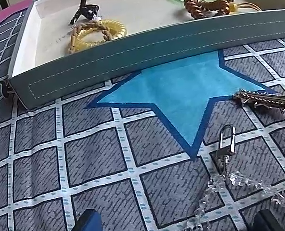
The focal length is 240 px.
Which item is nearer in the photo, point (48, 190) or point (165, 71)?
point (48, 190)

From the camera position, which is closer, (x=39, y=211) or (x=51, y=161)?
(x=39, y=211)

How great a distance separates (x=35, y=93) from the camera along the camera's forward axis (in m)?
0.183

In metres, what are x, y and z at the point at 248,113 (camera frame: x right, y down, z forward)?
(0.072, -0.003, 0.158)

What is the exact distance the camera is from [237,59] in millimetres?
197

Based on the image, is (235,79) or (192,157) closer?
(192,157)

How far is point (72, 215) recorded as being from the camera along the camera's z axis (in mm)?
128

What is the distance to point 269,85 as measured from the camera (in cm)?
17.3

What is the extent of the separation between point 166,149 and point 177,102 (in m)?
0.041

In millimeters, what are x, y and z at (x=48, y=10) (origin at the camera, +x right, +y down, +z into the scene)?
(-142, -159, 322)

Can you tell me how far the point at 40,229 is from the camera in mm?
123

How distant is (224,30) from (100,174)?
15.1cm

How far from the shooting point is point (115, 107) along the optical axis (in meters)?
0.176

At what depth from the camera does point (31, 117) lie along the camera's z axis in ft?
0.614

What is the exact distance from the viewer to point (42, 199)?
13.5cm

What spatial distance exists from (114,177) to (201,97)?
0.271ft

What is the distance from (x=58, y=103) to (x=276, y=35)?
0.213 metres
